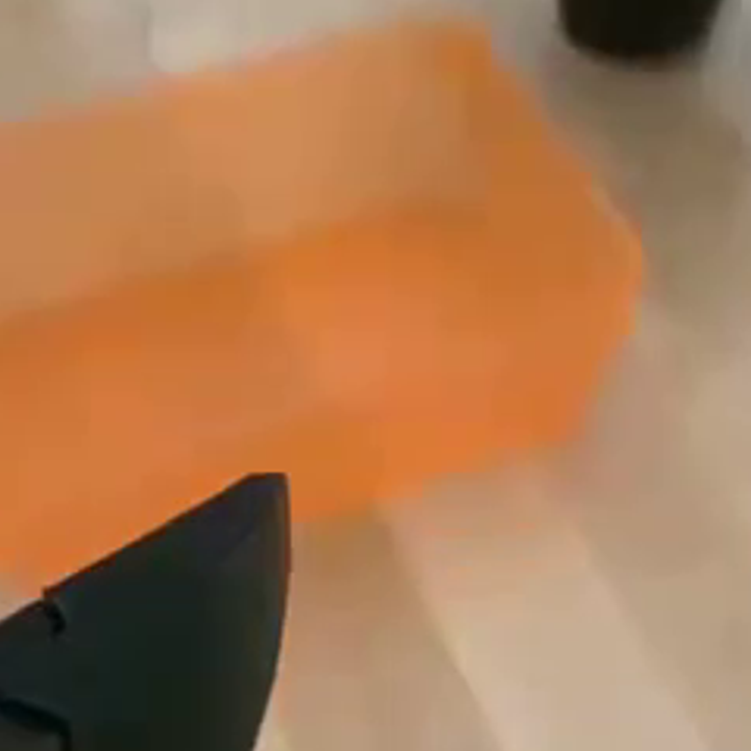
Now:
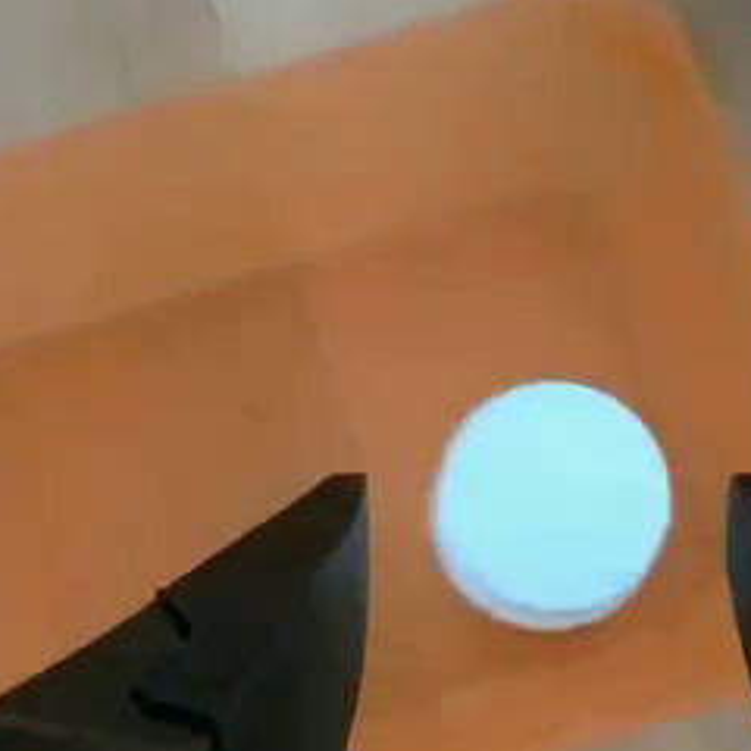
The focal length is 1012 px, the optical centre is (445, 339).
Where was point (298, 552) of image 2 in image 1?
on the gripper
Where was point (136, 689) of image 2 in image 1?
on the gripper
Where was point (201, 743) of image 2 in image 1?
on the gripper
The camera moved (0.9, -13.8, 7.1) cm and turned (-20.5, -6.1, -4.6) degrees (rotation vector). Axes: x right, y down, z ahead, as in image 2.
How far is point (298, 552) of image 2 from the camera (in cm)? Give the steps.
Match in image 1: it moves with the camera, so can't triangulate
Depth ≈ 8.3 cm
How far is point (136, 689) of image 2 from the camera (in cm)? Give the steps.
Match in image 1: it moves with the camera, so can't triangulate
Depth ≈ 6.0 cm
